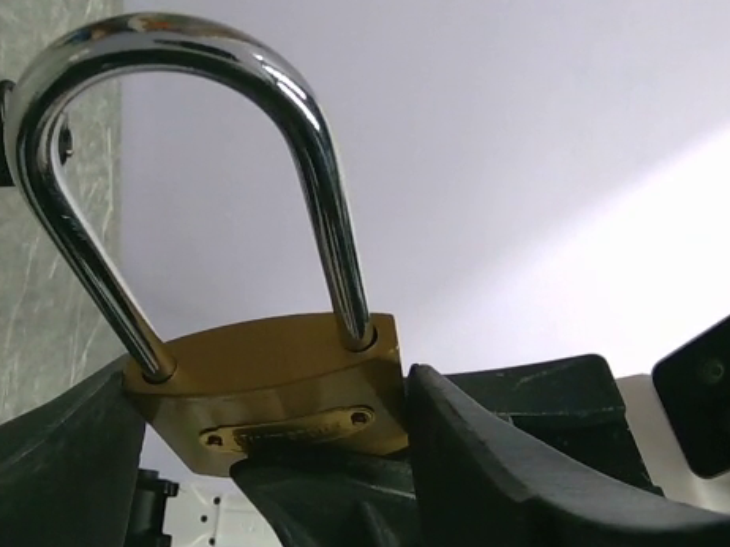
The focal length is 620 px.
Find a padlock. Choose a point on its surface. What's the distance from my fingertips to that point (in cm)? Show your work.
Where the fingertips would meet: at (279, 371), depth ≈ 14.9 cm
Padlock: at (231, 392), depth ≈ 12.2 cm
Ahead = object depth - fingertip depth = 12.2 - 14.9 = -2.7 cm
Right of the fingertips ≈ -0.8 cm
Down from the fingertips ≈ 0.1 cm
Distance = √(ahead² + right² + down²) = √((-2.7)² + (-0.8)² + 0.1²) = 2.8 cm
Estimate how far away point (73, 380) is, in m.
0.70
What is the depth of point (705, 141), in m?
0.78
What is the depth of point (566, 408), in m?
0.18
